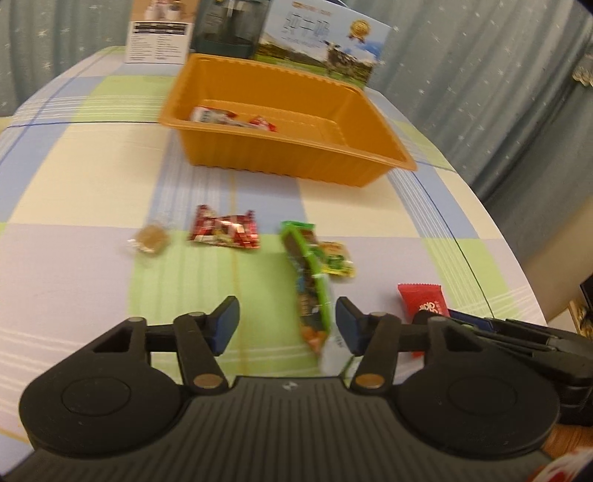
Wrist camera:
1. What is the Euclidean distance between point (443, 395) and the orange tray @ (297, 163), in cm? A rough figure will do. Spell it out.
Twenty-six centimetres.
2. which is nearer, point (141, 34) or the orange tray @ (297, 163)
The orange tray @ (297, 163).
3. please estimate depth for point (491, 280)
(in cm) A rough figure will do. Spell it out.
Thirty centimetres.
4. Point (128, 270) — depth, in cm? A rough figure will do. Spell it out.
Eighteen centimetres.
